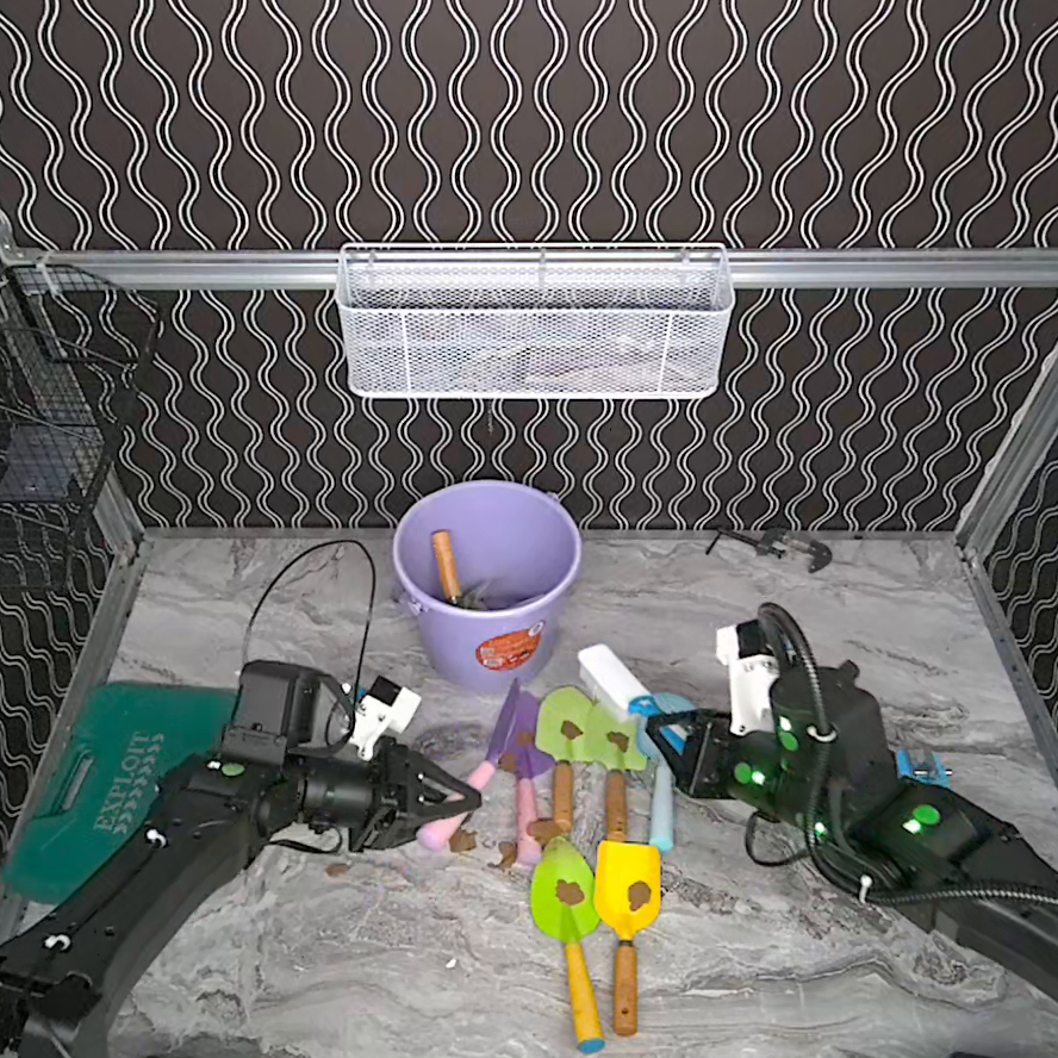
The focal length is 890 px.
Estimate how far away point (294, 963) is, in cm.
86.9
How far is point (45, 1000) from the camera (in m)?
0.431
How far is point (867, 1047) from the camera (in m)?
0.823
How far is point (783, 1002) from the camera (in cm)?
84.7
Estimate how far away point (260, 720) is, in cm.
68.0
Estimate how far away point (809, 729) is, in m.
0.581
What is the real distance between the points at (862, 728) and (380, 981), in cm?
53.0
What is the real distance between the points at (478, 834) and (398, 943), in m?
0.136
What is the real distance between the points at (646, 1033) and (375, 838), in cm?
32.4
